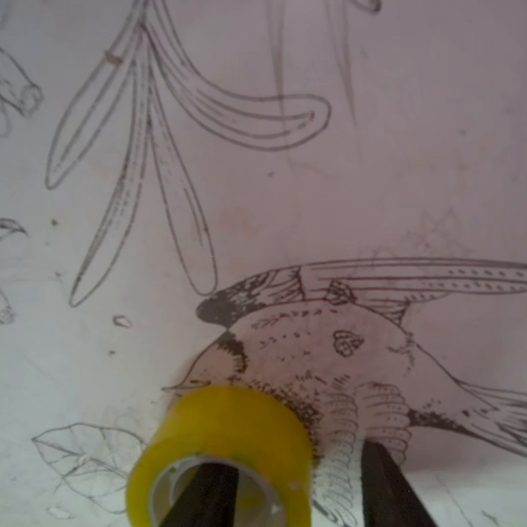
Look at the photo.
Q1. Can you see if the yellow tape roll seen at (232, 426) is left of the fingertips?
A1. Yep

